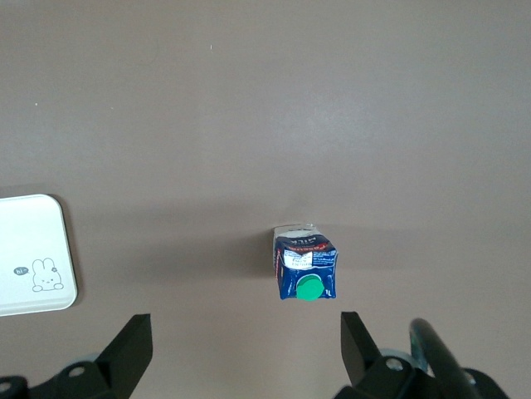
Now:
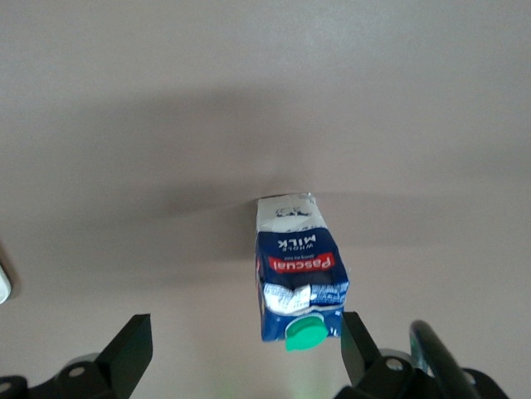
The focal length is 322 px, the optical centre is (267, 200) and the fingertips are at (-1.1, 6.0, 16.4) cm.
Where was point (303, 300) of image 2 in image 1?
[308, 261]
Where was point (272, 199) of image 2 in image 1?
[285, 226]
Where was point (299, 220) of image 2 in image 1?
[305, 232]
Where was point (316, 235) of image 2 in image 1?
[316, 237]
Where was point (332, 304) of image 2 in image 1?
[326, 265]
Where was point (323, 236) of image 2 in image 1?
[321, 238]
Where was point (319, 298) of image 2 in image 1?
[317, 260]
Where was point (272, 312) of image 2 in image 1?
[288, 268]
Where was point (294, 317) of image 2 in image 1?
[302, 271]
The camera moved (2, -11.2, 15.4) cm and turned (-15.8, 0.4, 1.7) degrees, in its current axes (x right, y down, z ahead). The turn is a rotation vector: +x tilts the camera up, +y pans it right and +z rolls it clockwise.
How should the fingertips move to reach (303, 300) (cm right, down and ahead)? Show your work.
Same point in image 1: (308, 261)
Lens distortion: small
Without the rotation = (308, 261) rotated by (15.8, -0.4, -1.7) degrees = (306, 170)
Disparity in y = 170 - 300 = -130 px
Pixels from centre = 170 - 200 = -30 px
Depth = (focal length * move down - pixels from centre * move ahead) / disparity = (322 * (-11.2) - (-30) * 15.4) / (-130) = (-3606.4 - (-462)) / (-130) = -3144.4 / (-130) = 24.2 cm
Right of the camera = (x - centre x) * depth / focal length = (303 - 267) * 24.2 / 322 = 2.7 cm
Down from the camera = (y - centre y) * depth / focal length = (300 - 200) * 24.2 / 322 = 7.5 cm
Offset = (right, down, depth) - fingertips = (2.7, 7.5, 24.2) - (-1.1, 6.0, 16.4) = (3.8, 1.5, 7.8) cm
Between the fingers? no
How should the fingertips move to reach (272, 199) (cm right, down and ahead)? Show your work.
Same point in image 1: (285, 226)
Lens distortion: small
Without the rotation = (285, 226) rotated by (15.8, -0.4, -1.7) degrees = (282, 136)
Disparity in y = 136 - 199 = -63 px
Pixels from centre = 136 - 200 = -64 px
Depth = (focal length * move down - pixels from centre * move ahead) / disparity = (322 * (-11.2) - (-64) * 15.4) / (-63) = (-3606.4 - (-985.6)) / (-63) = -2620.8 / (-63) = 41.6 cm
Right of the camera = (x - centre x) * depth / focal length = (272 - 267) * 41.6 / 322 = 0.6 cm
Down from the camera = (y - centre y) * depth / focal length = (199 - 200) * 41.6 / 322 = -0.1 cm
Offset = (right, down, depth) - fingertips = (0.6, -0.1, 41.6) - (-1.1, 6.0, 16.4) = (1.7, -6.1, 25.2) cm
Between the fingers? no
